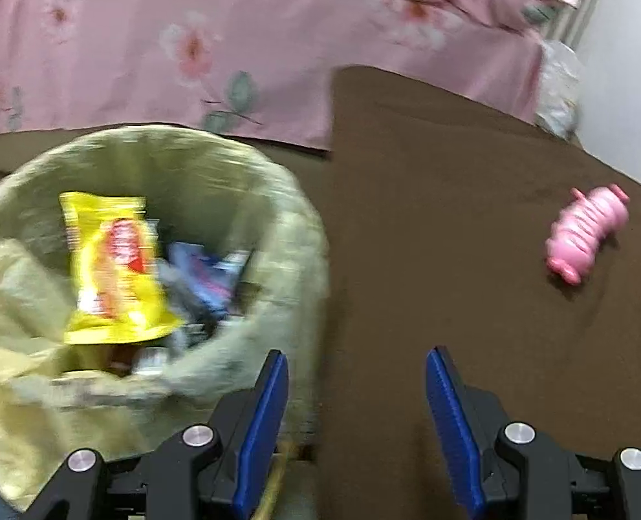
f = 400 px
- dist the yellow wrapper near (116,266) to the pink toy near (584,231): 32.0 centimeters
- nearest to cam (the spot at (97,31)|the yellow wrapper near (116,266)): The yellow wrapper near (116,266)
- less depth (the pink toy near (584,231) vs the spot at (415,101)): The pink toy near (584,231)
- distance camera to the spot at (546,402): 16.1 centimeters
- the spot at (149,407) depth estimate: 14.8 centimeters
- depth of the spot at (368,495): 12.9 centimeters
